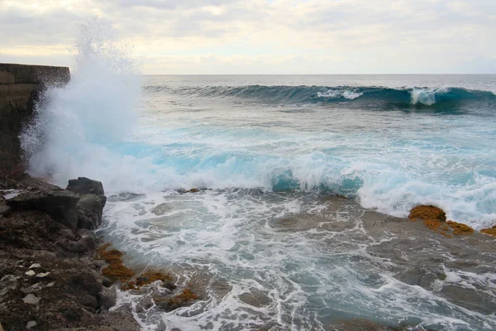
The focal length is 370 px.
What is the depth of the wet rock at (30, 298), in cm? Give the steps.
Edge pixels: (23, 297), (39, 301)
Actual size: about 14.6 cm
Apparent size = sqrt((39 - 23)^2 + (301 - 297)^2) = 16 px
Distance from the camera = focal length * actual size / apparent size = 370 * 14.6 / 16 = 337.6 cm
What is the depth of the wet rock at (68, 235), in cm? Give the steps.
Edge pixels: (60, 230), (76, 238)
Actual size: about 25.0 cm
Apparent size = sqrt((76 - 60)^2 + (238 - 230)^2) = 18 px
Distance from the camera = focal length * actual size / apparent size = 370 * 25.0 / 18 = 513.9 cm
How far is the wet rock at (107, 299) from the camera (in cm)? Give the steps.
Edge pixels: (107, 287), (107, 309)
Actual size: about 24.1 cm
Apparent size = 309 - 287 = 22 px
Distance from the camera = focal length * actual size / apparent size = 370 * 24.1 / 22 = 405.3 cm
